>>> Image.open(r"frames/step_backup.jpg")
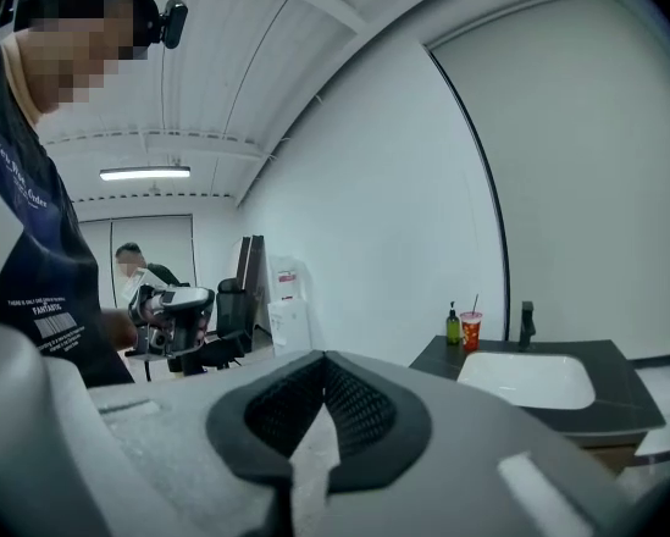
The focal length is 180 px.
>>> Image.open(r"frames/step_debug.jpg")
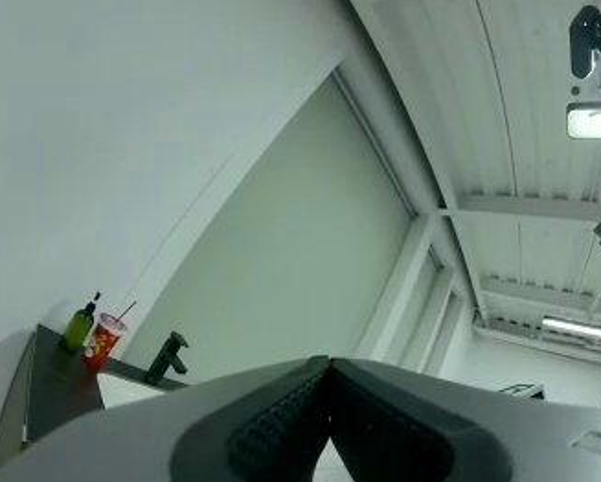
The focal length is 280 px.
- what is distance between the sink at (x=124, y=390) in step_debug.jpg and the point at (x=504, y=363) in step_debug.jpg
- roughly 5.23 m
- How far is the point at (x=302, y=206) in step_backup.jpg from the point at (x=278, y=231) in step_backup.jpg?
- I'd say 0.61 m.
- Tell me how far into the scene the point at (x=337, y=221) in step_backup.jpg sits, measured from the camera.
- Approximately 1.38 m.
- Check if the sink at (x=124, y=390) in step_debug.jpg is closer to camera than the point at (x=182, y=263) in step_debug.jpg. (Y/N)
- Y
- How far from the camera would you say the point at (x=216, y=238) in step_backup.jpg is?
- 3.31 m, roughly.
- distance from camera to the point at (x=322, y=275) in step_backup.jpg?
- About 1.60 m from the camera.
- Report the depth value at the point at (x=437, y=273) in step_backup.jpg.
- Roughly 0.88 m from the viewpoint.
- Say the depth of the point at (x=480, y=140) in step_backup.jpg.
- The camera is 0.67 m from the point at (x=480, y=140) in step_backup.jpg.
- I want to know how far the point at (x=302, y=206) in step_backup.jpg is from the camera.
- That's 1.73 m.
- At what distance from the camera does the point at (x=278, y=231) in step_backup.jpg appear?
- It's about 2.19 m away.
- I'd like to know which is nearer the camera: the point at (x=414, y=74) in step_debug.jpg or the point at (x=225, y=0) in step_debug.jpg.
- The point at (x=225, y=0) in step_debug.jpg, it seems.
